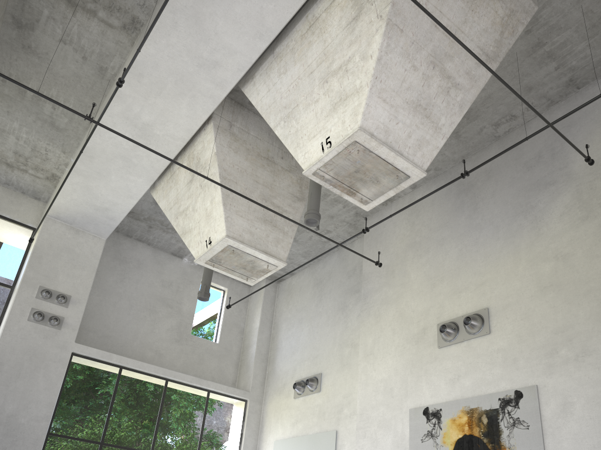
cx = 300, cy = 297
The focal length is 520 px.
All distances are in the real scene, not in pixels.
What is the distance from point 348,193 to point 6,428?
319 inches

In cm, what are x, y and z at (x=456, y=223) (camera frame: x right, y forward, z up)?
(290, 960, 136)

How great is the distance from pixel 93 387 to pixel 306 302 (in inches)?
814

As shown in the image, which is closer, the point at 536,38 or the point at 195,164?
the point at 536,38

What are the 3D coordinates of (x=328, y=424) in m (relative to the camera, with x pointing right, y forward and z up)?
(0.62, 11.30, -2.81)

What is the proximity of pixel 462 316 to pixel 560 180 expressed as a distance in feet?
8.59

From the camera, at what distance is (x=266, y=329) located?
1461cm

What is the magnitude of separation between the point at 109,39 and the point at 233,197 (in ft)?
10.5

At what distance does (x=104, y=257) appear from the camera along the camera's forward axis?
1318 centimetres

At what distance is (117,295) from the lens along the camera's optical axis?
13.1 meters

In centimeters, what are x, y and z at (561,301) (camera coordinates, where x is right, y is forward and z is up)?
(374, 736, -7)

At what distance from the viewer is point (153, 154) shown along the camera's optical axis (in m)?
9.59

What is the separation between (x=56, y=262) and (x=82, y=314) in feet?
4.31

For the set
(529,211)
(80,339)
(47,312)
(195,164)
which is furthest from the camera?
(80,339)

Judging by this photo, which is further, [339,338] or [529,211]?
[339,338]

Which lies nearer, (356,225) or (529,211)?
(529,211)

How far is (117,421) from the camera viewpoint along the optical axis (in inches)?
1115

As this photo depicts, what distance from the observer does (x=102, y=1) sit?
25.4ft

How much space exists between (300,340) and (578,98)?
26.3 ft

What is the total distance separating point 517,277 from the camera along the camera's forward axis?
811 cm

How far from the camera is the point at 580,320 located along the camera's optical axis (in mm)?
7050

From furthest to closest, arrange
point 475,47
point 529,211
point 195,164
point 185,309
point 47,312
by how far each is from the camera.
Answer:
point 185,309
point 47,312
point 195,164
point 529,211
point 475,47

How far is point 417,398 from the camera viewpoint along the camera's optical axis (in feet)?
29.3
